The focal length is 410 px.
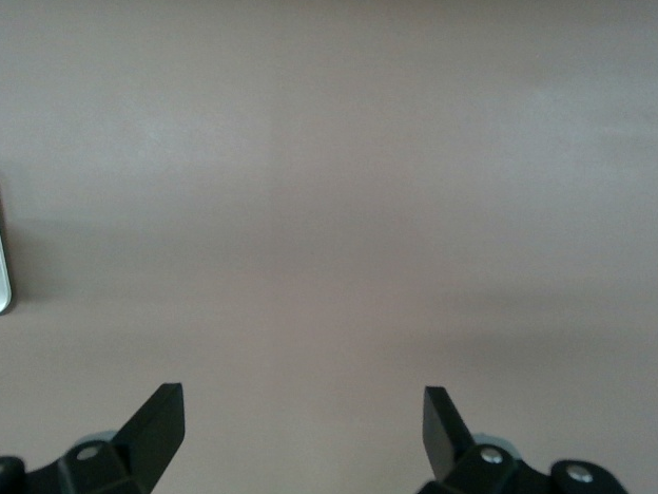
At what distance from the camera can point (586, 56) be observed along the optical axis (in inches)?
21.00

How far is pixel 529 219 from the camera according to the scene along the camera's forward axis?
56.4 cm

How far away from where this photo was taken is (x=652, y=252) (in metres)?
0.56

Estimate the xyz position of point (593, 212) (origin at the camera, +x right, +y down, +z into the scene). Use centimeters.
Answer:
(36.9, -4.8, 56.0)

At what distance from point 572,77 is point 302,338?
515 mm

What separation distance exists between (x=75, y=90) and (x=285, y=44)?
29.2cm

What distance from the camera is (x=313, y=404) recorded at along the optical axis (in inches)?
23.92

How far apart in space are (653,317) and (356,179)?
1.549ft

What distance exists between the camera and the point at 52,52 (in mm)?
549

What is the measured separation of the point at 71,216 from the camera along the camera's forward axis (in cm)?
57.8

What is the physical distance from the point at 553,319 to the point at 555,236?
0.12m

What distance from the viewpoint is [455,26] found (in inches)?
20.96

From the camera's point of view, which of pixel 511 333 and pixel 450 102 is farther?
pixel 511 333

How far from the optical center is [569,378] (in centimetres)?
59.3

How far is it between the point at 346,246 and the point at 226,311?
0.20 metres

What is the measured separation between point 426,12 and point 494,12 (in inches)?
3.49

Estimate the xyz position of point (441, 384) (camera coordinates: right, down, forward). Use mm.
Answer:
(166, 204, 599)

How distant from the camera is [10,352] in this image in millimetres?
606

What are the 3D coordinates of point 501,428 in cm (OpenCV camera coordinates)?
(25.9, 27.2, 60.6)
